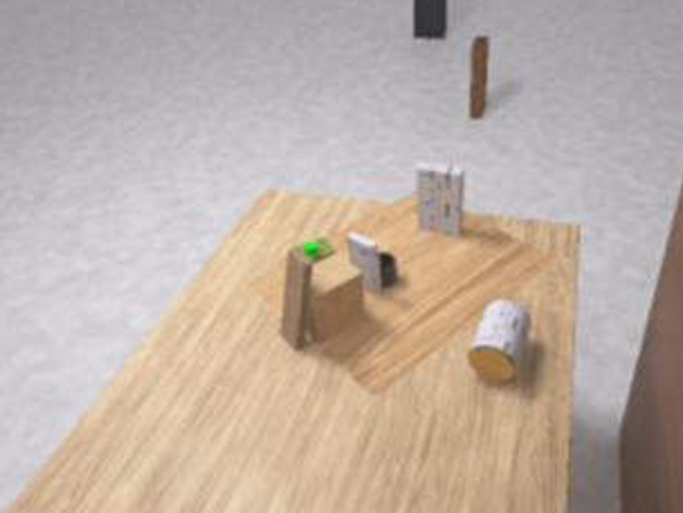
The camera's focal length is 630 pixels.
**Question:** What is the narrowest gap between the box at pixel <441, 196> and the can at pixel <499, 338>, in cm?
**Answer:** 25.3 centimetres.

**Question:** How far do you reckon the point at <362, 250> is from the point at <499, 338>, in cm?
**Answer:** 28.6 centimetres.

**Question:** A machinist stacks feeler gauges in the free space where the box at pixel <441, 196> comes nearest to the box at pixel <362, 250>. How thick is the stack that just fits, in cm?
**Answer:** 19.2 centimetres.

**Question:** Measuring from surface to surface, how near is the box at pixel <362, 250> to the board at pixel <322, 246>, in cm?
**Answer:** 8.7 centimetres.

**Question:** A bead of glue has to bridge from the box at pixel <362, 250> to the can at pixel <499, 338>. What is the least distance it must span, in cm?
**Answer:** 19.9 centimetres.

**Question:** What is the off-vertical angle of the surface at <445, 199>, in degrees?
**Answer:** 0 deg.

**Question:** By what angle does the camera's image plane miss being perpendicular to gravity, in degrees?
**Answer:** 52 deg.

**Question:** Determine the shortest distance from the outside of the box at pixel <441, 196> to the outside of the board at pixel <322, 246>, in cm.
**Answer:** 18.0 centimetres.

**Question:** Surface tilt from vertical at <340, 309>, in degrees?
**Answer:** 0 deg.

